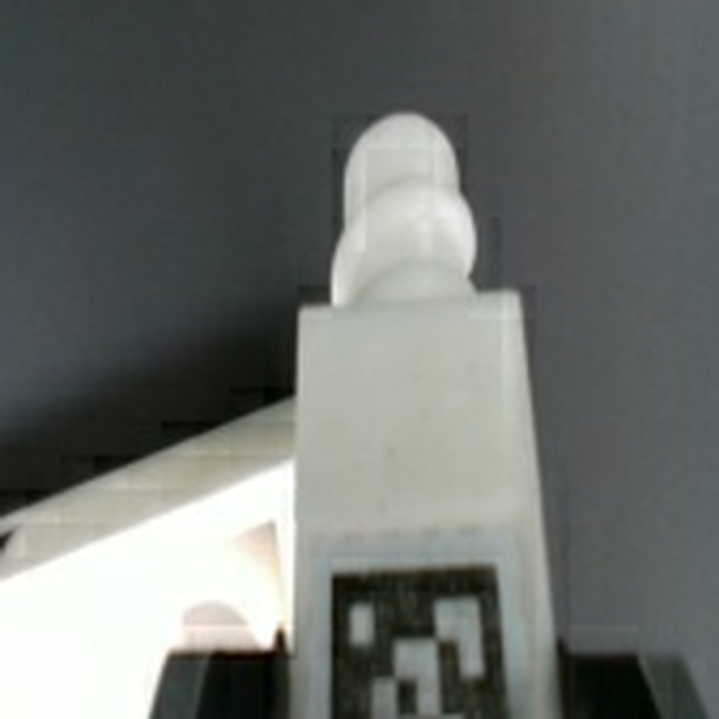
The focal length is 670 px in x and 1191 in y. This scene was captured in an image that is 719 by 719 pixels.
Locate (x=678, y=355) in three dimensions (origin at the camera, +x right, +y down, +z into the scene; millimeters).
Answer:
(86, -1, 179)

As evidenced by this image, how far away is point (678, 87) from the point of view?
171 mm

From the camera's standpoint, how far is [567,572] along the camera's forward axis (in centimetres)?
18.4

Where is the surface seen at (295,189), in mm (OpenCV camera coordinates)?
(-16, -24, 168)

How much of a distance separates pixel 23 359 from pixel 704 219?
6.89 inches

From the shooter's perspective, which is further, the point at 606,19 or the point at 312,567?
the point at 606,19

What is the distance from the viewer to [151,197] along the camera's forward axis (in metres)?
0.166

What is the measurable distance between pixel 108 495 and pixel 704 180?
157 mm

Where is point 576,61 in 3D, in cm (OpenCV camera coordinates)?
(5.5, -4.2, 16.9)

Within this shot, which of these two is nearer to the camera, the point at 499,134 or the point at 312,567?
the point at 312,567

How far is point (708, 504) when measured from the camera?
18.4cm

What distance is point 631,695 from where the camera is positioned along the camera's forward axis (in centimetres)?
7.7

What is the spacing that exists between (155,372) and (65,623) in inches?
1.67

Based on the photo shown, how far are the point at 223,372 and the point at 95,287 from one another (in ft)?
0.108

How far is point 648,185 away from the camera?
173 mm

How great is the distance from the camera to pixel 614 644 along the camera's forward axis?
187 millimetres

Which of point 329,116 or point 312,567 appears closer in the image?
point 312,567

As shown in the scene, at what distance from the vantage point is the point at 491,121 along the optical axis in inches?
6.65

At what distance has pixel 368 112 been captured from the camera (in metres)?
0.167

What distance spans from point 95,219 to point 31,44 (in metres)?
0.027

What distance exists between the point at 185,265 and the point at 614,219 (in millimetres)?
110
